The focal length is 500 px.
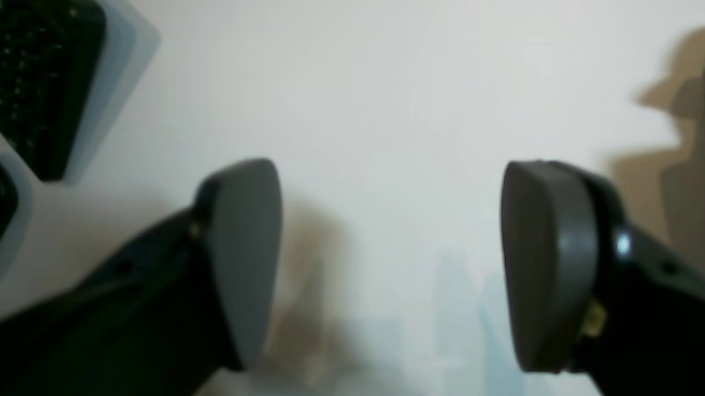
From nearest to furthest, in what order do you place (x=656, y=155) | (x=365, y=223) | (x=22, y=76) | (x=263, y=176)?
(x=263, y=176) < (x=656, y=155) < (x=365, y=223) < (x=22, y=76)

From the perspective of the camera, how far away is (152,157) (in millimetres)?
316

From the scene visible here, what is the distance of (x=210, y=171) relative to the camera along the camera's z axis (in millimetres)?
292

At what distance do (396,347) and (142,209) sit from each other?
185 mm

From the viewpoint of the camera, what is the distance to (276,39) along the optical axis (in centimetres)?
26.6

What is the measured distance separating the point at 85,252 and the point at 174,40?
15.5 centimetres

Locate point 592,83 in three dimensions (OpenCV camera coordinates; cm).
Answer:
(9.3, -4.4, 18.7)

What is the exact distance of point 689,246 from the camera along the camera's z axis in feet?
0.550

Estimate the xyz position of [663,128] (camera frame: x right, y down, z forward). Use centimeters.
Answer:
(11.4, -2.6, 17.4)

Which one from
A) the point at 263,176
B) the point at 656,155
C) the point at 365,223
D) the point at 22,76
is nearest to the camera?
the point at 263,176

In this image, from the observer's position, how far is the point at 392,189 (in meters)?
0.232

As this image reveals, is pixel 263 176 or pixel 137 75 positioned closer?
pixel 263 176

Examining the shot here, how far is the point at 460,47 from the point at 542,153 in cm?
5.8

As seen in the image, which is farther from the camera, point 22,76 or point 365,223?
point 22,76

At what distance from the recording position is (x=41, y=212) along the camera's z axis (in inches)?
14.79

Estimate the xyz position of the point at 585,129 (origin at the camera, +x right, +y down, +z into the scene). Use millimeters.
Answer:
(91, -27, 188)

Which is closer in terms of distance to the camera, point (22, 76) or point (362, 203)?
point (362, 203)

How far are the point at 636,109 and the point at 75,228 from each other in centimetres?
34.6

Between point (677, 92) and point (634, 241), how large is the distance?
12.8cm

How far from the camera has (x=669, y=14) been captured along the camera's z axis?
17.3cm

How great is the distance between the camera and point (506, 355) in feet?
0.671

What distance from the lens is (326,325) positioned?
0.252m

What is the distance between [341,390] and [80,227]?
0.721 feet
